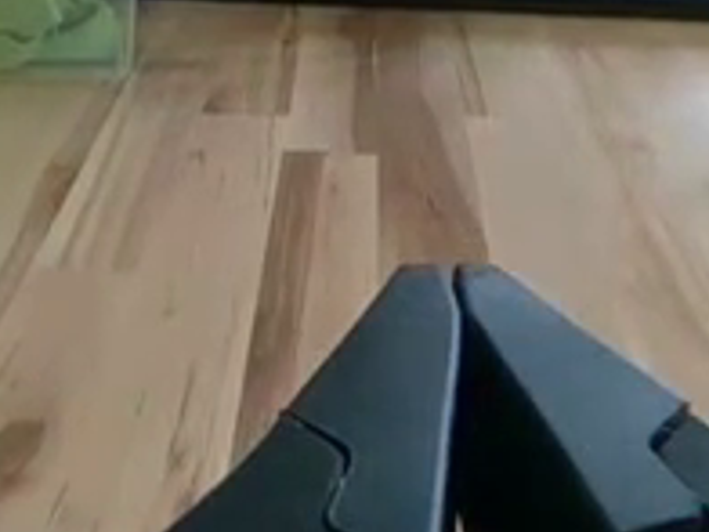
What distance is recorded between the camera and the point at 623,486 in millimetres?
67

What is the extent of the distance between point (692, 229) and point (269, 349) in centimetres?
19.7

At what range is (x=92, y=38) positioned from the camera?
2.015 ft

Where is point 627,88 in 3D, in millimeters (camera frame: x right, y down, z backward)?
(149, -98, -639)

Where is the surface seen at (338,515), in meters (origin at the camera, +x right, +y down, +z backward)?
(-0.001, 0.013, -0.064)

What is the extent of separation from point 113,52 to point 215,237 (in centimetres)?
19.3

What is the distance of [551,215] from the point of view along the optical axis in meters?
0.505

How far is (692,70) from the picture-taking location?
26.23 inches

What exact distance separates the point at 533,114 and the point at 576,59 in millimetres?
93

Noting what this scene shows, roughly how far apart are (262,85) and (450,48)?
128 millimetres

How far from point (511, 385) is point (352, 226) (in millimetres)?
407

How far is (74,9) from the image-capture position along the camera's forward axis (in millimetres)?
600

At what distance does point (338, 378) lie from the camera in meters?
0.082

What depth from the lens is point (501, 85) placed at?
0.636 m

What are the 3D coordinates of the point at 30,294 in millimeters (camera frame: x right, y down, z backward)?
(-118, 10, -434)

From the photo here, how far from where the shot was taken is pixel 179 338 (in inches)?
16.33

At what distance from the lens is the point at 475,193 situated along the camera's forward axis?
52.0 cm

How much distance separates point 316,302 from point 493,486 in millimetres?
349
